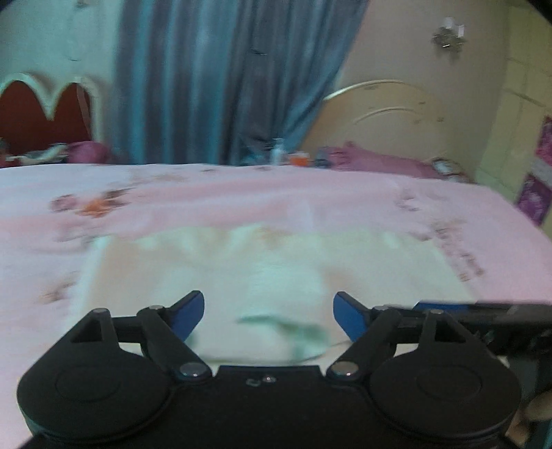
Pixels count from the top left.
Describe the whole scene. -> A black and blue gripper is held over a bed covered in a pink floral sheet, with a pale cloth laid out on it. Behind the bed are a long blue-grey curtain, curved headboard shapes and a light fitting on the wall. Much of the picture is blurry.
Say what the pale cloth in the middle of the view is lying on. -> The pale cloth is lying on a pink floral bedsheet.
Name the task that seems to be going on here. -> Handling or folding a cloth
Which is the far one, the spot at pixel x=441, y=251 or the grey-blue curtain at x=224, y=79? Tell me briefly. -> I'd go with the grey-blue curtain at x=224, y=79.
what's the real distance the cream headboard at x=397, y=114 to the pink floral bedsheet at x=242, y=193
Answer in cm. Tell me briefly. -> Roughly 170.9cm in a straight line.
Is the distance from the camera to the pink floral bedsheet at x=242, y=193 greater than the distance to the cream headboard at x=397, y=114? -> No.
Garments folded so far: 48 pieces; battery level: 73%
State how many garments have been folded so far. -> So far, 48 pieces have been folded.
